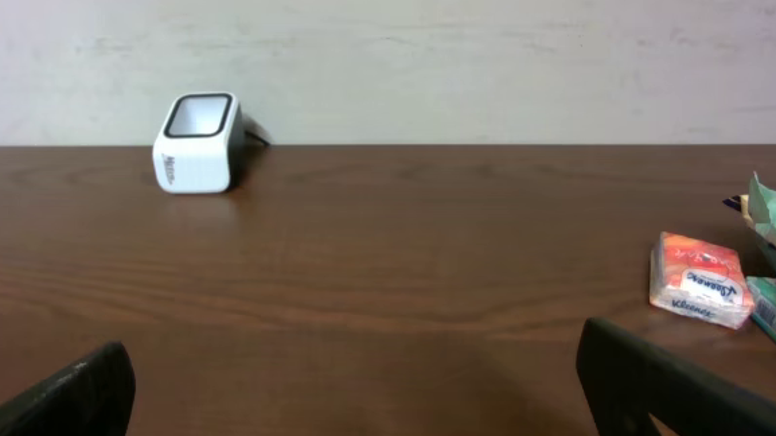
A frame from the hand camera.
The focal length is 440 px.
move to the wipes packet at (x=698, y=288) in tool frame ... Right: 251 mm, down: 106 mm and forward: 186 mm
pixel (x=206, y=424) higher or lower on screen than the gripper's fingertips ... Lower
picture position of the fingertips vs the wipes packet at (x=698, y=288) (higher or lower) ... Lower
